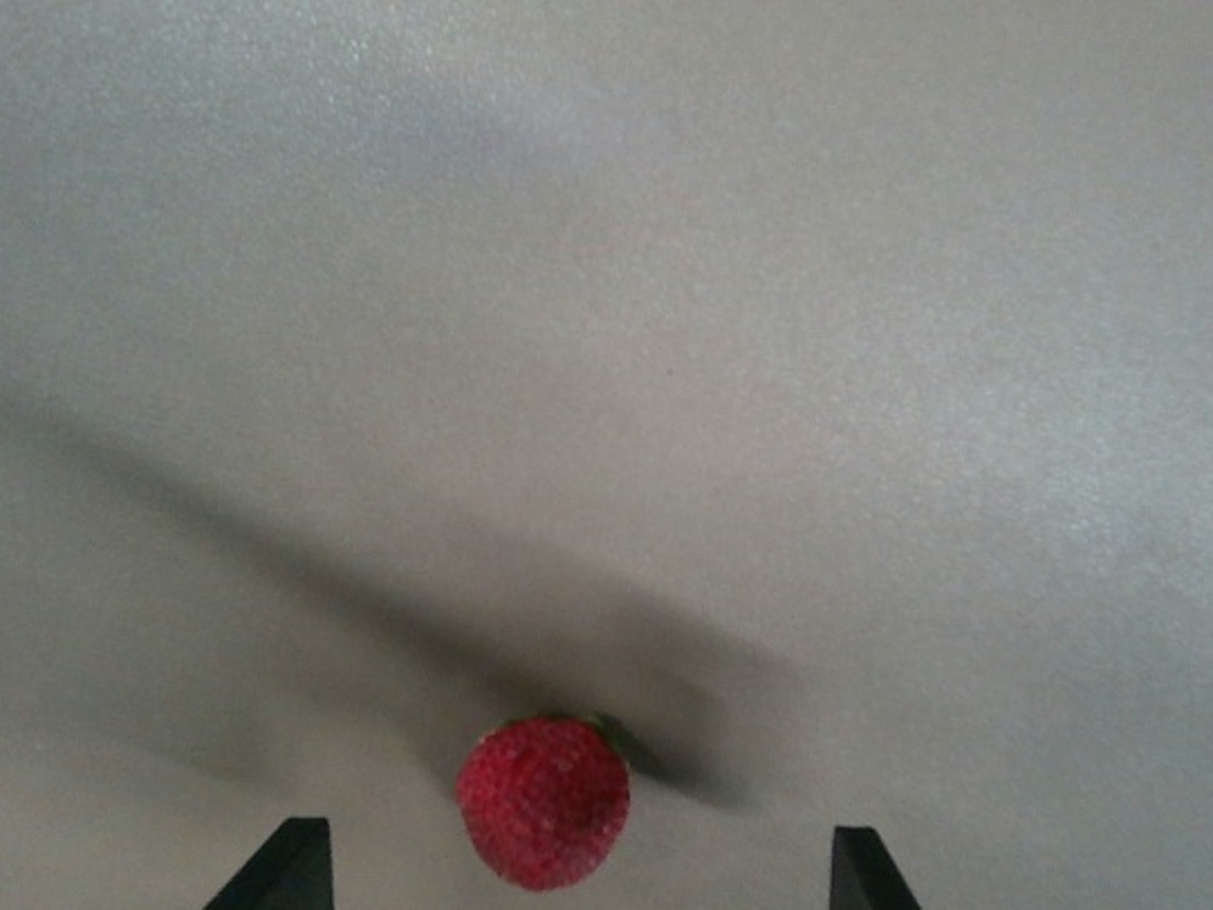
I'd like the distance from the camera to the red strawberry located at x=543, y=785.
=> 0.152 m
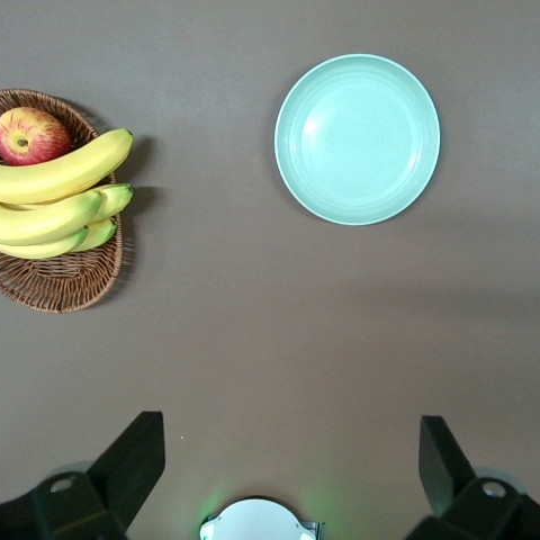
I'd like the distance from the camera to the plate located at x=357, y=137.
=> 0.542 m
